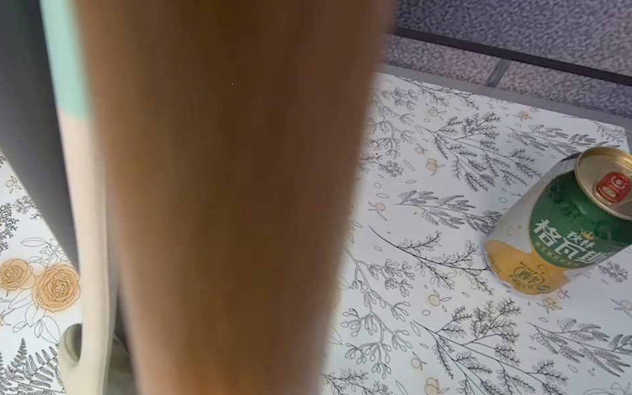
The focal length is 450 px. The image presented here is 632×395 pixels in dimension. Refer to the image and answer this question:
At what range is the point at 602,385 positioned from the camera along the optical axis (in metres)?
0.403

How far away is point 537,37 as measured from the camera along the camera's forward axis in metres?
0.551

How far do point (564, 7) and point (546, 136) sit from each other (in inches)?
4.77

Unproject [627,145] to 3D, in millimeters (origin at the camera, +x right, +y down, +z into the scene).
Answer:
(311, -50, 554)

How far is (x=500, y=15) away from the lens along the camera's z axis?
0.536 metres

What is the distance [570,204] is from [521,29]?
26.0 cm

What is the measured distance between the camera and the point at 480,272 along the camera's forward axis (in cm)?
43.3

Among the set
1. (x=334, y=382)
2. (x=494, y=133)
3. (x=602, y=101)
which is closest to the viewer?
(x=334, y=382)

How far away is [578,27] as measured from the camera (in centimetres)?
53.8

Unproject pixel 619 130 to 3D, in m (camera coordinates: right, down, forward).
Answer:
(0.309, -0.066, 0.563)

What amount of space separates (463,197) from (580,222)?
0.422 feet

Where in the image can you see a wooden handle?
[233,144]

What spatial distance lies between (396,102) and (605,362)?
0.282 m

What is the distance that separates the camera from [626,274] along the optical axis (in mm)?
465

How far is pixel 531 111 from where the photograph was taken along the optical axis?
557 millimetres

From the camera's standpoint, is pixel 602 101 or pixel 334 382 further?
pixel 602 101

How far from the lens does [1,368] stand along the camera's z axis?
0.296 metres

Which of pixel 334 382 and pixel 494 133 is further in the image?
pixel 494 133
